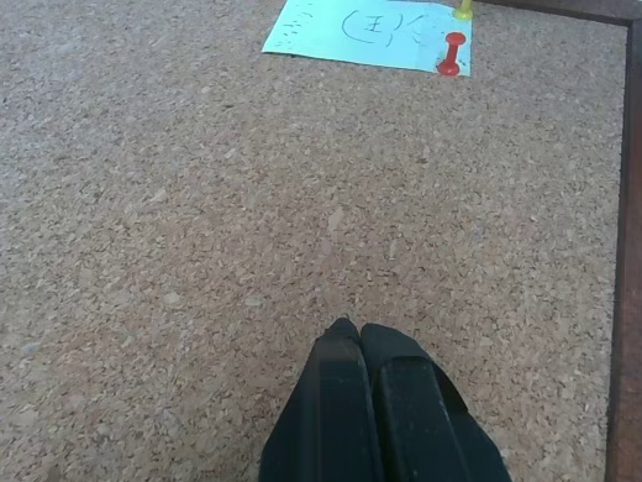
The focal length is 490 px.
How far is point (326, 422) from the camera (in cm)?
6.7
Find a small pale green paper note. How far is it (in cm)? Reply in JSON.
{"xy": [364, 31], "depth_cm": 18.5}
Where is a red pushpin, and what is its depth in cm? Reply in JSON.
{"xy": [447, 67], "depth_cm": 17.1}
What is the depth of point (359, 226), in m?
0.126
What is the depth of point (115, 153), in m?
0.142
